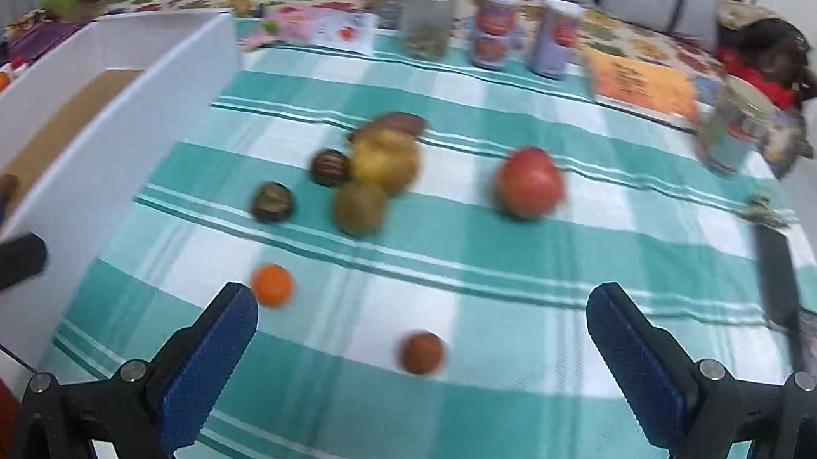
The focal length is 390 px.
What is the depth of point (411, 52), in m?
0.599
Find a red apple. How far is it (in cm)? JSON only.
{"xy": [528, 181], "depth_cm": 33.1}
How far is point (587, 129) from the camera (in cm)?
49.5
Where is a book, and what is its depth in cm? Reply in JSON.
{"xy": [630, 84], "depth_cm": 56.1}
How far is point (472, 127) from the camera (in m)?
0.471
